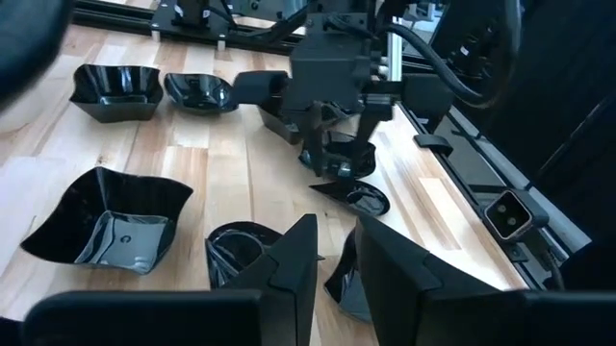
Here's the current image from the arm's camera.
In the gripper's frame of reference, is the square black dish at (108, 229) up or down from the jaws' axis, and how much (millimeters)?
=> 74 mm down
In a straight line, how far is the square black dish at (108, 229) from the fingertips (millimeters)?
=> Approximately 232 mm
